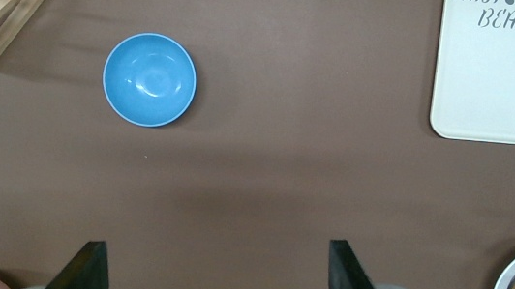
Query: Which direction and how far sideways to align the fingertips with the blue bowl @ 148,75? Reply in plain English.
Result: Close to 13.5 cm left.
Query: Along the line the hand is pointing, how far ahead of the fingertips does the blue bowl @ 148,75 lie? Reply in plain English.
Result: 41.6 cm more.
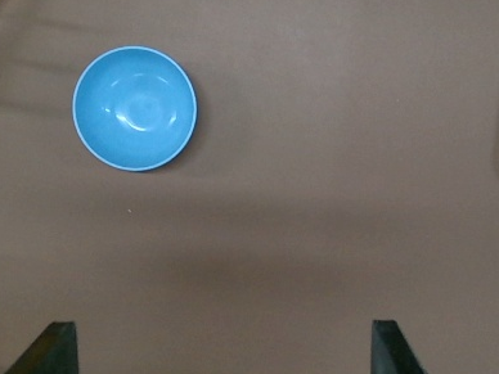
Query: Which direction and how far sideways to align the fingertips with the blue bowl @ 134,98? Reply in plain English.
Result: Close to 13.1 cm left.
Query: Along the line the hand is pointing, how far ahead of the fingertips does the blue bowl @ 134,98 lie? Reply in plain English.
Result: 41.4 cm more.
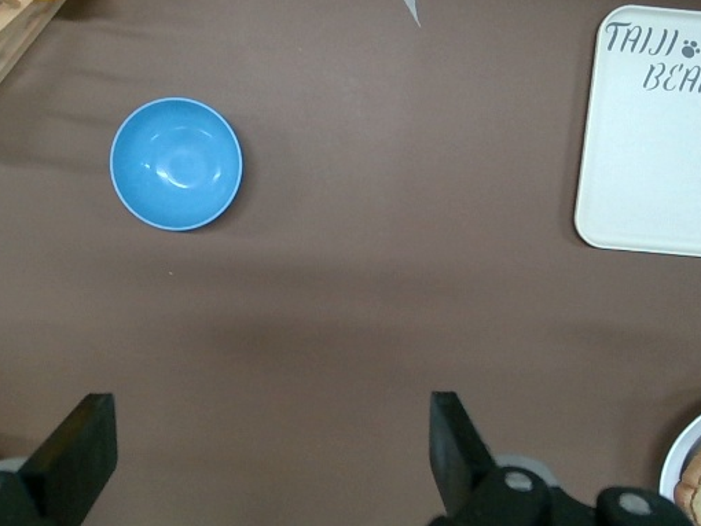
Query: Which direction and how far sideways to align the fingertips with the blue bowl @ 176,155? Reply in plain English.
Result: Close to 13.2 cm left.
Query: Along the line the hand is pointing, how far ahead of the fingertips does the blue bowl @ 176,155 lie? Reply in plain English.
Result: 41.6 cm more.
